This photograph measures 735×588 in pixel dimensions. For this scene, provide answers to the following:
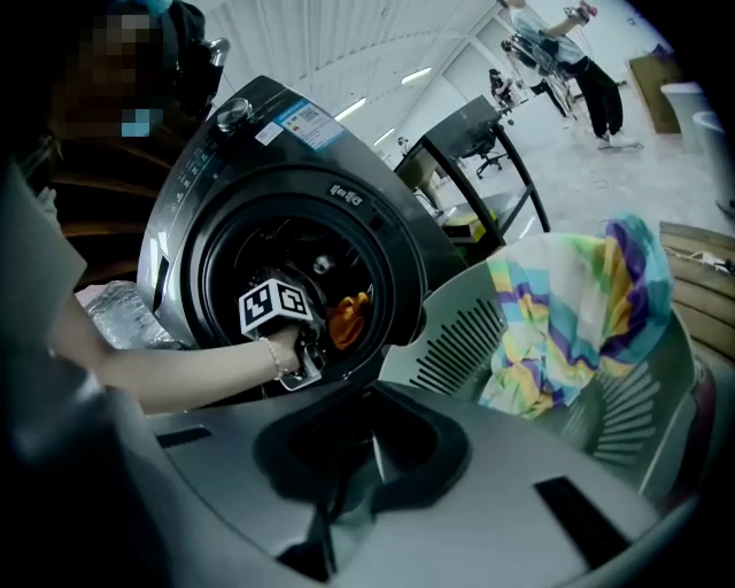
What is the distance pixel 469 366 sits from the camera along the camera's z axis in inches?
13.91

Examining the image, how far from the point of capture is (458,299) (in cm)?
28.7

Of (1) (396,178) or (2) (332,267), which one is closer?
(1) (396,178)

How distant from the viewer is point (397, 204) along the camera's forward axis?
264 mm

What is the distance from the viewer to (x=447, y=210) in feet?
3.183

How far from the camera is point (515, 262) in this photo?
19.5 cm

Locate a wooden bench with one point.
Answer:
(702, 287)

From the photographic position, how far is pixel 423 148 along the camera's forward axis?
562 mm

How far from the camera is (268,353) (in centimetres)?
20.0

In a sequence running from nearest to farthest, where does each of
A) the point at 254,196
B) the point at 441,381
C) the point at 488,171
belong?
the point at 254,196 → the point at 441,381 → the point at 488,171

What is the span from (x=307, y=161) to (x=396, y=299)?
0.915 feet

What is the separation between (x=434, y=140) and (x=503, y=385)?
2.475 feet

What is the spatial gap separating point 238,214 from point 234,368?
239 mm

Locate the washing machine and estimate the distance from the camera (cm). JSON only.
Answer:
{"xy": [287, 248], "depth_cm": 65.9}

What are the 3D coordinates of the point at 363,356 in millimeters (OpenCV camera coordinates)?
(-15, 136, 371)

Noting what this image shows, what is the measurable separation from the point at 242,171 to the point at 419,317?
0.406 m

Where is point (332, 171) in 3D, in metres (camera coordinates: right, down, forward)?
(-0.058, -0.189, 0.229)

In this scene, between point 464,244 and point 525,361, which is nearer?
point 525,361

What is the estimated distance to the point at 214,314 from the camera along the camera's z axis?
0.279m
